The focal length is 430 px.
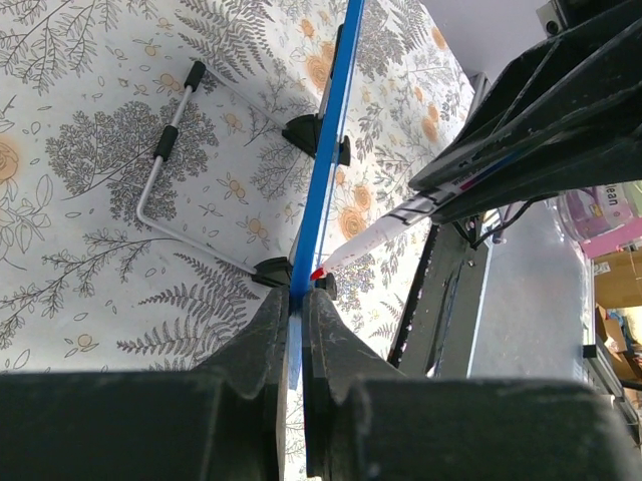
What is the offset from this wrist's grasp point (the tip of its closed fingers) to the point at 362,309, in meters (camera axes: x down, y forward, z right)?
(0.048, 0.281, 0.048)

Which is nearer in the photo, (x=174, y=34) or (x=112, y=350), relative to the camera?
(x=112, y=350)

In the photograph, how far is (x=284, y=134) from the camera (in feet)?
1.337

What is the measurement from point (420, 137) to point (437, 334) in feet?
0.888

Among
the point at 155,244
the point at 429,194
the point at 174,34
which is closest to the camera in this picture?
the point at 429,194

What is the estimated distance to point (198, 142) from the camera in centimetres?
33.7

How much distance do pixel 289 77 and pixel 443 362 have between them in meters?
0.360

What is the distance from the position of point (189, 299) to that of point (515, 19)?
77.5cm

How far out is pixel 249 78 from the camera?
1.295ft

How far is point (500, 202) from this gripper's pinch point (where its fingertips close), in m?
0.085

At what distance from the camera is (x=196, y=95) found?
348mm

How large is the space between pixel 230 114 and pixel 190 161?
0.066 meters

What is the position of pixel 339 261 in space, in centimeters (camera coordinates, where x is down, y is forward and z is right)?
(0.8, 17.5, 0.7)

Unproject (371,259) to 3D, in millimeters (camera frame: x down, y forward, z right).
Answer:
(20, 461, 53)

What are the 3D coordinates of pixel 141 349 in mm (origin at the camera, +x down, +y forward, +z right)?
(69, 268, -114)

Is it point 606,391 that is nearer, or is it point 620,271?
point 606,391

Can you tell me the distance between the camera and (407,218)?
0.568 feet

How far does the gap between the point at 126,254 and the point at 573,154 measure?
0.822ft

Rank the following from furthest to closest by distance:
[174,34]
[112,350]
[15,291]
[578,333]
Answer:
[578,333] > [174,34] > [112,350] > [15,291]

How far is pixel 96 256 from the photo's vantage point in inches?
10.35

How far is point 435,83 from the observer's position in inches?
27.04

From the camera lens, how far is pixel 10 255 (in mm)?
230

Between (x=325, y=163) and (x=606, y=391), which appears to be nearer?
(x=325, y=163)

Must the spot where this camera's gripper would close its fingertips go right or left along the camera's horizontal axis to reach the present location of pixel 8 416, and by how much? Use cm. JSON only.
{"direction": "left", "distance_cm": 1.6}

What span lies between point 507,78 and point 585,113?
5.3 cm

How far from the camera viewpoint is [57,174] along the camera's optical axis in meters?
0.258

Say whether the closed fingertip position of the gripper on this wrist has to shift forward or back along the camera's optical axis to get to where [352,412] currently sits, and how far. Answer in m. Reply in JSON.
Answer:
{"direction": "back", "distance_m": 0.116}
